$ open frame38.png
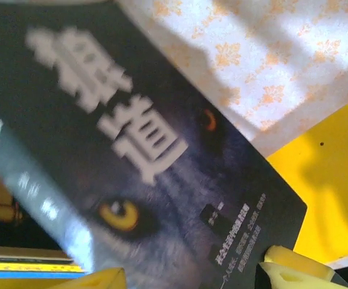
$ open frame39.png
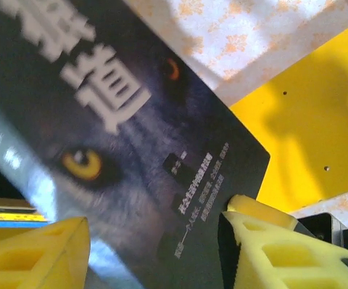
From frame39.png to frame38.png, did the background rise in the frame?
no
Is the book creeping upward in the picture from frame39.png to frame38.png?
no
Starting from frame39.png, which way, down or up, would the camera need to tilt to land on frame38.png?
up
